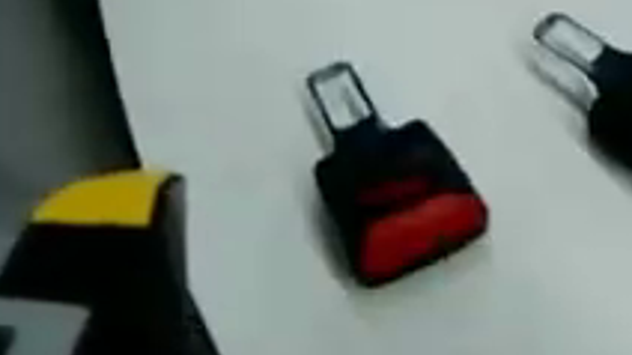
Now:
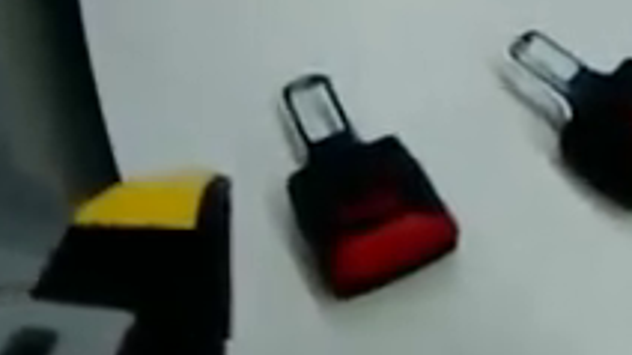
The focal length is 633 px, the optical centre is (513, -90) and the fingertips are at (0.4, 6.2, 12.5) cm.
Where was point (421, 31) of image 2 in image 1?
[445, 16]
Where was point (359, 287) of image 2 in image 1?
[388, 273]
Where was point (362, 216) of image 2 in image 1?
[388, 201]
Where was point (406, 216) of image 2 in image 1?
[435, 200]
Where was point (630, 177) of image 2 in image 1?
out of view
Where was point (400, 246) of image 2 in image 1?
[430, 230]
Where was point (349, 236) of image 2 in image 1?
[377, 222]
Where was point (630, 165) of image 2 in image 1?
out of view
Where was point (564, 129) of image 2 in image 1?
[591, 110]
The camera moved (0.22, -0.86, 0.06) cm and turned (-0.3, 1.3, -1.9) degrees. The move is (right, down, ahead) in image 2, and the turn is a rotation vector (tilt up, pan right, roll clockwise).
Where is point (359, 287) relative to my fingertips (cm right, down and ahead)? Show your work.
Match in image 1: (388, 273)
Lens distortion: too large to triangulate
Depth by eye ≈ 18.1 cm
Right of the camera ≈ -5.2 cm
Down from the camera ≈ 12.7 cm
Offset = (right, down, depth) − fingertips = (-5.2, 12.7, 18.1) − (0.4, 6.2, 12.5) = (-5.6, 6.5, 5.6) cm
Between the fingers? no
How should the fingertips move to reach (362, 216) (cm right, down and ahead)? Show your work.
Match in image 1: (388, 201)
Lens distortion: too large to triangulate
Depth by eye ≈ 18.4 cm
Right of the camera ≈ -4.9 cm
Down from the camera ≈ 9.9 cm
Offset = (right, down, depth) − fingertips = (-4.9, 9.9, 18.4) − (0.4, 6.2, 12.5) = (-5.3, 3.7, 5.9) cm
Between the fingers? no
